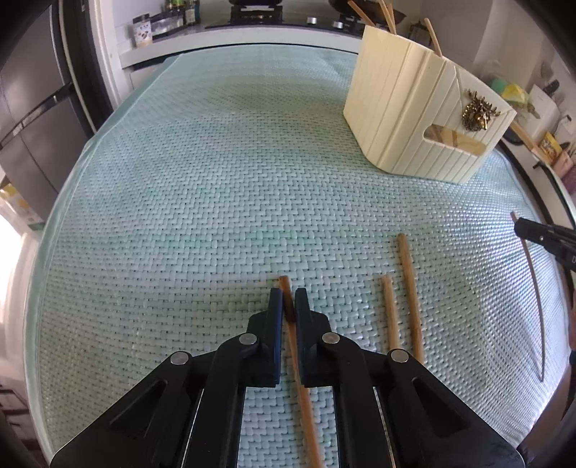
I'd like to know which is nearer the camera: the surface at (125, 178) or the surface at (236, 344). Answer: The surface at (236, 344)
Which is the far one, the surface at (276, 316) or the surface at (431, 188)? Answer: The surface at (431, 188)
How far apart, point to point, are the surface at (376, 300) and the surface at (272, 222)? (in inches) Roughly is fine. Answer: 3 in
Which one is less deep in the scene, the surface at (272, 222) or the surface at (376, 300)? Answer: The surface at (376, 300)
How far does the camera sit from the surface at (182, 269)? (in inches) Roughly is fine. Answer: 5 in
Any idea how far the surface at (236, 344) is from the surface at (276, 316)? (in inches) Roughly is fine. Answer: 1 in
